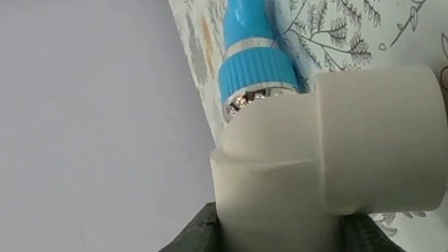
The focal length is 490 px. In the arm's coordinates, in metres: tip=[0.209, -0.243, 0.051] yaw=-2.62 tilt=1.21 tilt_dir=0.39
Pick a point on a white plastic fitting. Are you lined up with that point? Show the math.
White plastic fitting: pixel (356, 145)
Where the gripper would land if it went straight down: (405, 182)
Error right in the image: about 0.017 m (measured parallel to the ground, though from here the point appears left of the landing spot)
Error up in the image: about 0.040 m
Image right, in the arm's axes = (cos(yaw), sin(yaw)) = (cos(-2.62), sin(-2.62)) = (-0.867, -0.498)
Image up, in the arm's axes = (-sin(yaw), cos(yaw)) = (0.498, -0.867)
Move = error right * image right + error up * image up = 0.017 * (-0.867, -0.498) + 0.040 * (0.498, -0.867) = (0.005, -0.043) m
Goal = tip + move = (0.209, -0.243) + (0.005, -0.043) = (0.214, -0.286) m
Distance to move = sqrt(0.005^2 + (-0.043)^2) = 0.043 m
Lined up (within 0.02 m)? 0.043 >= 0.02, so no
